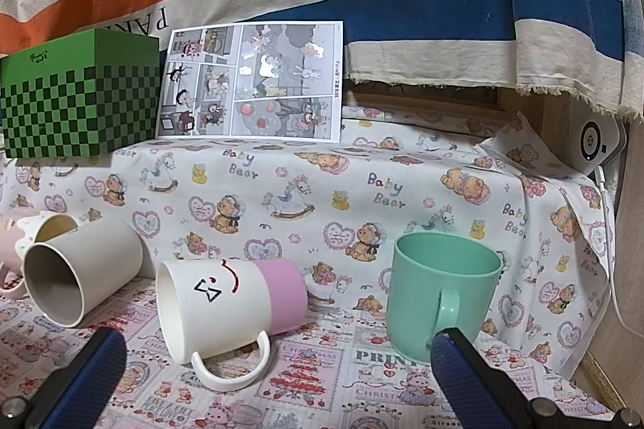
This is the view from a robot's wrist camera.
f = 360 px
<question>If y grows downward from the top of the photo, does the pink-and-white mug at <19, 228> have a smaller y than the white-and-pink face cup at <215, 305>?
Options: yes | no</question>
<answer>yes</answer>
<question>Sweeping sideways from the photo's centre, which direction gets you to the pink-and-white mug before you hit the edge, right or left?
Options: left | right</question>
<answer>left</answer>
<question>Suppose the teal cup at <444, 278> leans over sideways onto the pink-and-white mug. Which side of the teal cup at <444, 278> should be propped, right or left, camera's view?
Options: right | left</question>
<answer>left</answer>
<question>Gust hitting the white-and-pink face cup at <215, 305> on its outward-facing side: would it move left or right in the photo?
Options: right | left</question>
<answer>right</answer>
<question>The white-and-pink face cup at <215, 305> lands on which side, right or left, if the image is flipped top-to-bottom?
Options: left | right</question>
<answer>left</answer>
